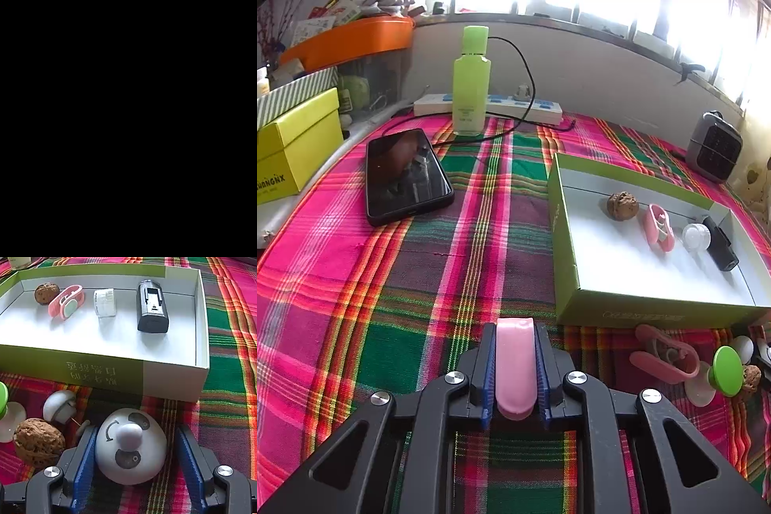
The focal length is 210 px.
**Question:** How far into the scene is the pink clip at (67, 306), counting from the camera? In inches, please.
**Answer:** Roughly 7.7 inches from the viewpoint.

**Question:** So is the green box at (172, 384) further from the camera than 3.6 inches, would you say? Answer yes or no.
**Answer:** yes

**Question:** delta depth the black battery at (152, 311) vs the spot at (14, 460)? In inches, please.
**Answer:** By about 1.9 inches.

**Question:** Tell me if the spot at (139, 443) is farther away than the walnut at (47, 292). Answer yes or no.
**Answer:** no

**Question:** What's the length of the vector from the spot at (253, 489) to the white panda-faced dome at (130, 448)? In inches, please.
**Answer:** My estimate is 2.4 inches.

